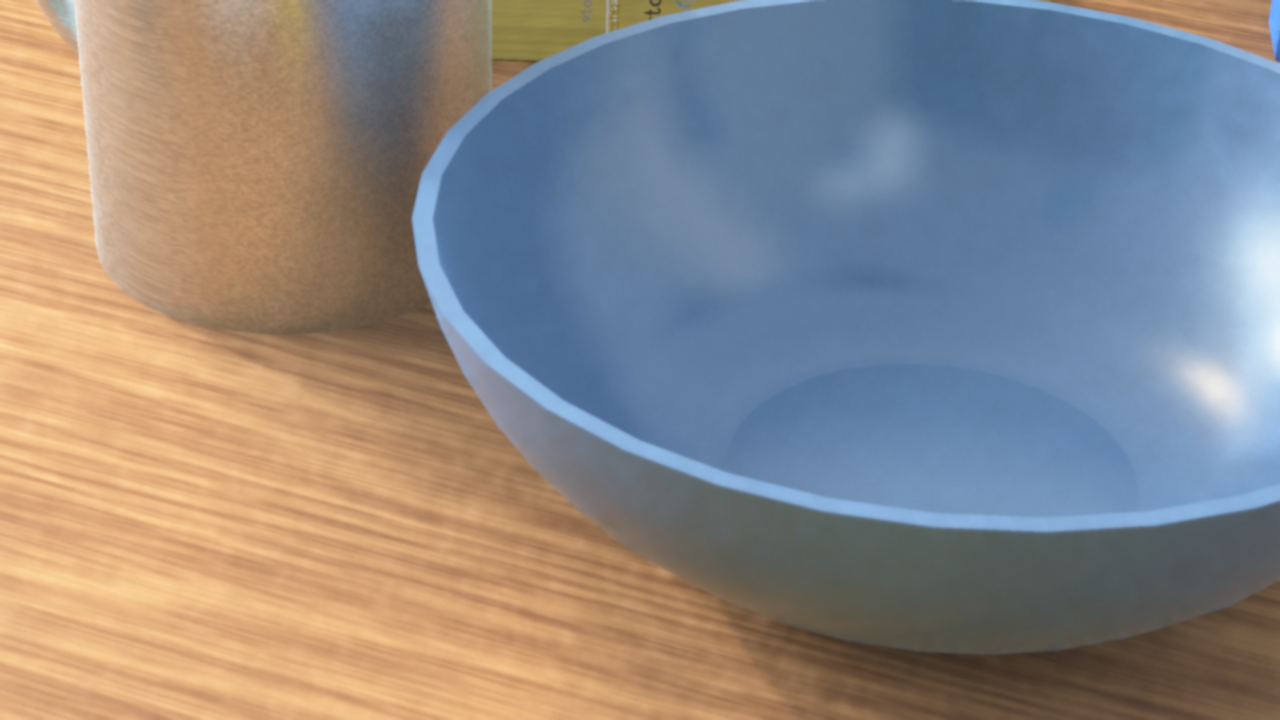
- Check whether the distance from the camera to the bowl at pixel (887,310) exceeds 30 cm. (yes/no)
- Yes.
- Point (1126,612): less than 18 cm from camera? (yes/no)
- No.
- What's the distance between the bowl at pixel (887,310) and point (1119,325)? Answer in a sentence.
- In the real scene, the bowl at pixel (887,310) and point (1119,325) are separated by 3.9 cm, point to point.
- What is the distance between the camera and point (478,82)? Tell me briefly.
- Point (478,82) is at a depth of 48.0 cm.
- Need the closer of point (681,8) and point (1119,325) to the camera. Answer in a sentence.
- The nearer to the camera, of point (681,8) and point (1119,325), is point (1119,325).
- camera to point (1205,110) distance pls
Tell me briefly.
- Point (1205,110) lies at roughly 46.9 cm from the camera.
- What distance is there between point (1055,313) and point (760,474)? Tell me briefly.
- As the crow flies, point (1055,313) to point (760,474) is 6.6 cm.
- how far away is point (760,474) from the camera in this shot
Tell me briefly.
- The distance from the camera to point (760,474) is 43.8 cm.
